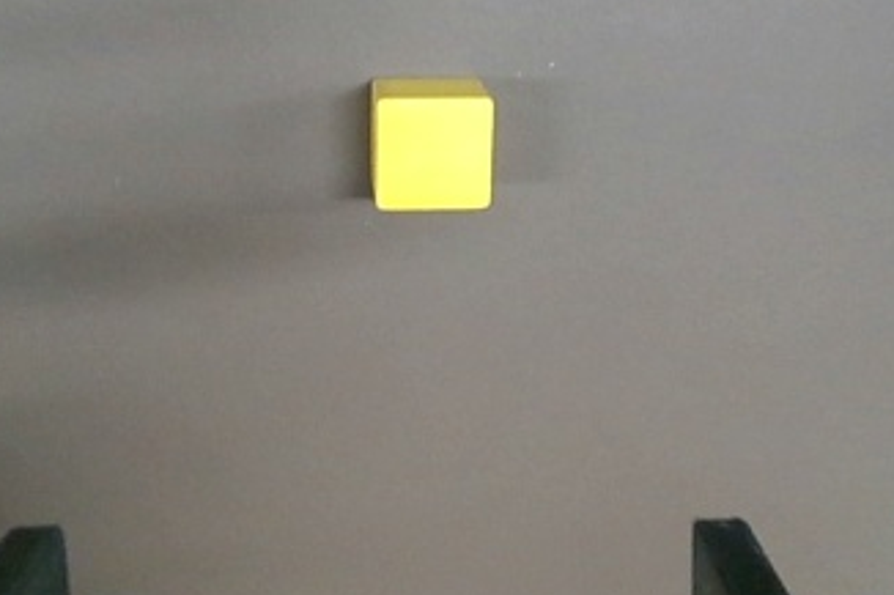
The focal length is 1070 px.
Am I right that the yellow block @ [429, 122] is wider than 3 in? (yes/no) No
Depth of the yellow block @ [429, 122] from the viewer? 457 mm
